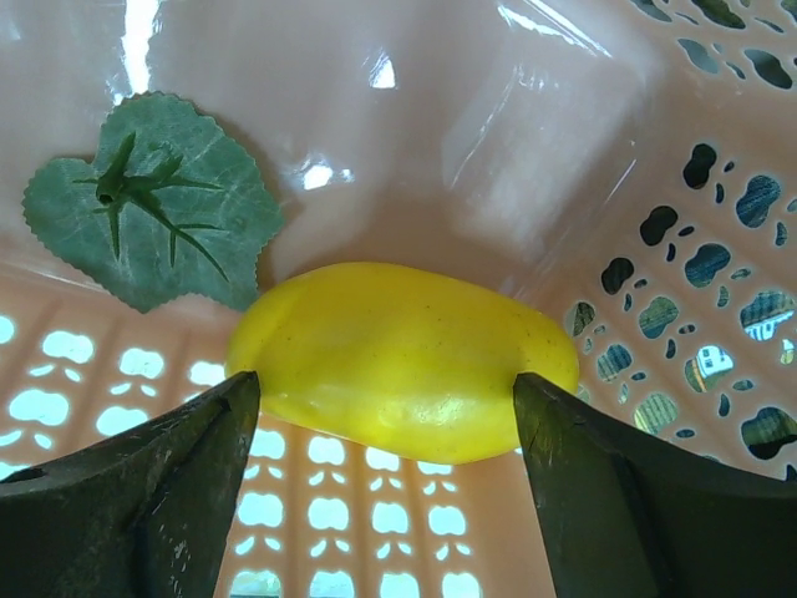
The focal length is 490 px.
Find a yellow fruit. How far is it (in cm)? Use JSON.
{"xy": [400, 360], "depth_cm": 14.4}
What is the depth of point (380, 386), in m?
0.142
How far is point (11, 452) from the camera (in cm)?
12.9
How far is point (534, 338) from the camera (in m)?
0.157
